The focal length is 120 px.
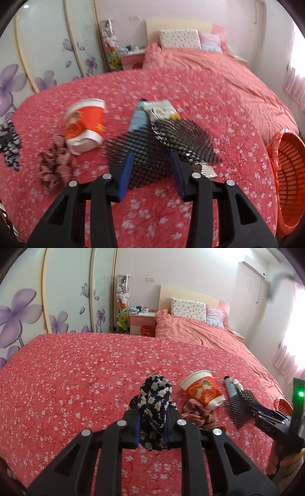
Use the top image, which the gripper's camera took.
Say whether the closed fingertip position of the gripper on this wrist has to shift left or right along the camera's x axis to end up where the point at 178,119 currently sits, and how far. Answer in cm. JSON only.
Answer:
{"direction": "right", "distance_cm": 3.7}

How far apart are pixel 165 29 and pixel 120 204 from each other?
7.066 ft

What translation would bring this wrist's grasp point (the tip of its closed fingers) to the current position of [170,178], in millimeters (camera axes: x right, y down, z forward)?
(22, 29, 3)

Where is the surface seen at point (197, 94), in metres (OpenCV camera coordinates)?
(0.101, -0.066, 0.244)

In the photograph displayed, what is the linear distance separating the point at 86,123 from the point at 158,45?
1980 millimetres

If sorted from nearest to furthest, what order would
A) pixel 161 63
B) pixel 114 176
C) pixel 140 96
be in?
pixel 114 176
pixel 140 96
pixel 161 63

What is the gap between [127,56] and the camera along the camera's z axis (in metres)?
1.613

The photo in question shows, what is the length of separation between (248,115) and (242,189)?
163 mm

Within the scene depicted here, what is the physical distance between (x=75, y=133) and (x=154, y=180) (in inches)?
5.16

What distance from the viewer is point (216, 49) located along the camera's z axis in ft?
4.758

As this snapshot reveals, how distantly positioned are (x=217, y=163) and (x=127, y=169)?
0.385ft

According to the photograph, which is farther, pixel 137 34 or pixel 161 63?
pixel 137 34

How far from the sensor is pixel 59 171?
0.376ft

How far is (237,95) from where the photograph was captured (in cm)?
23.9

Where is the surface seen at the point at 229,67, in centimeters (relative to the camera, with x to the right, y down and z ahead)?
(92.9, -67.9, 105.2)

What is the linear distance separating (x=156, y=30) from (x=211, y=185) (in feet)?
6.994

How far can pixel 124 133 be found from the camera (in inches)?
7.31

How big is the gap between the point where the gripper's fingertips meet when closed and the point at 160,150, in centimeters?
1.5

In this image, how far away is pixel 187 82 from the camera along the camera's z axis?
0.931ft

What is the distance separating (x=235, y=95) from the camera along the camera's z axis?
24.1 cm

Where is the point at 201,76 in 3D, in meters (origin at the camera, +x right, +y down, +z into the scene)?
(0.148, -0.142, 0.308)

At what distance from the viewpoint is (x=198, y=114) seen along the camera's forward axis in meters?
0.203

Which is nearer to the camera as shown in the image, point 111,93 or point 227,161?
point 227,161

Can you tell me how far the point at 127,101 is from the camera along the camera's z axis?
24.4 centimetres

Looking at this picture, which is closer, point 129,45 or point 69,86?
point 69,86

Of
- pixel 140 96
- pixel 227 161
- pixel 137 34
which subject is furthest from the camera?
pixel 137 34

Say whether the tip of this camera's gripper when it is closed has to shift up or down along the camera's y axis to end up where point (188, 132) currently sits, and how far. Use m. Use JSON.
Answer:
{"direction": "up", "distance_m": 0.026}
